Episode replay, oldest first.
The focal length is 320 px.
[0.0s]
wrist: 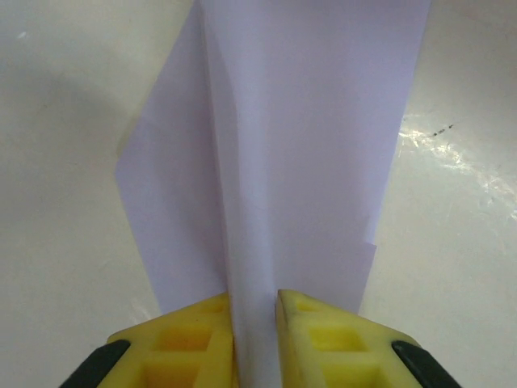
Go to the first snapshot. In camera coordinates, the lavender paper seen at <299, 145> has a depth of 10.9 centimetres.
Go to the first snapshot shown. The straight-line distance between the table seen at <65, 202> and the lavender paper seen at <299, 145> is 9.4 centimetres.
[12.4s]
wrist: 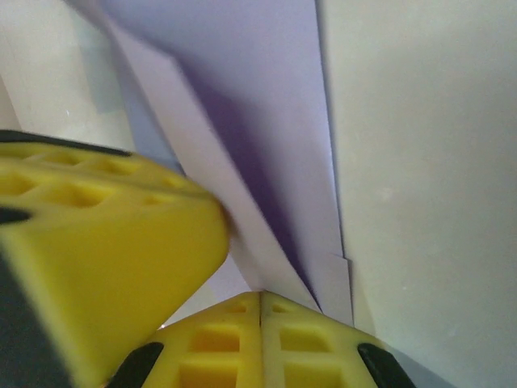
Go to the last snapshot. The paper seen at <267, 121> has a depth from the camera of 6.8 centimetres.
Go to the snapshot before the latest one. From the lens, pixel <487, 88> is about 10.2 centimetres away.
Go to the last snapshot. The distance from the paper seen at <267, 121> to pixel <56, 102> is 22.5 centimetres.
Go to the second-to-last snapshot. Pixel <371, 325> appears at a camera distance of 7.1 centimetres.
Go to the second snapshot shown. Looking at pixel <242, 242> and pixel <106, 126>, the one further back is pixel <106, 126>.
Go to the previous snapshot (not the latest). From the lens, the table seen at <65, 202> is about 12.5 centimetres away.
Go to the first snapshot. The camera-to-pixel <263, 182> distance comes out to 10.8 centimetres.
